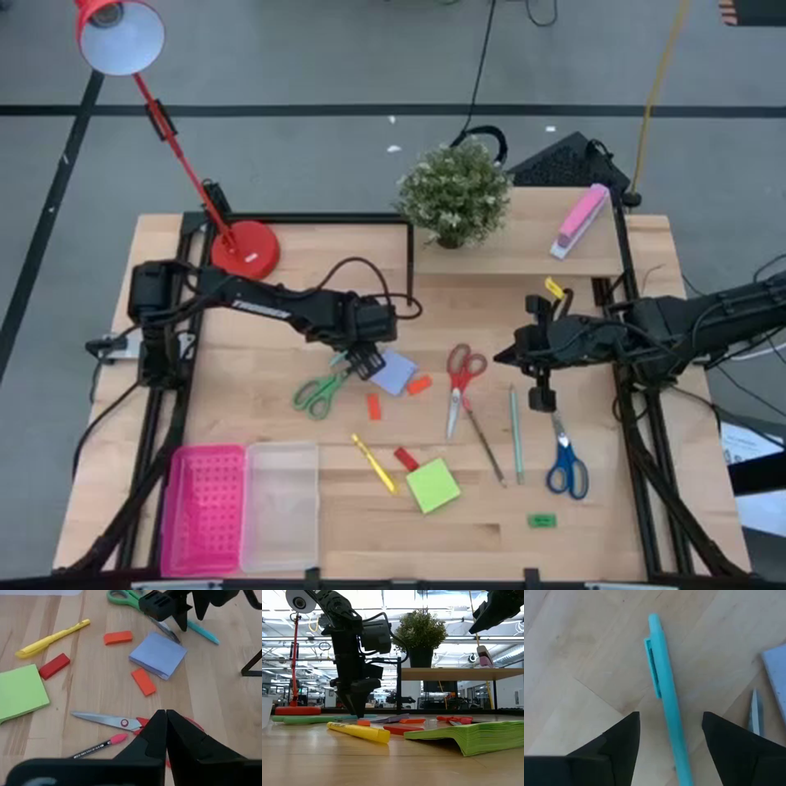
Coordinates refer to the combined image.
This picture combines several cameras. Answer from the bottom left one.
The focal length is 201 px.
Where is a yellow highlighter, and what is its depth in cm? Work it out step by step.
Position in the image: (52, 637)
Endpoints: (18, 657), (90, 621)
Size in pixels = sqrt((90 - 18)**2 + (657 - 621)**2) = 80 px
Physical size ~ 13.4 cm
Depth = focal length * physical size / size in pixels = 201 * 13.4 / 80 = 33.7 cm
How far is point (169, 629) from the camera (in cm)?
37.6
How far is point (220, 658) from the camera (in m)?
0.357
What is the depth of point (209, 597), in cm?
28.1
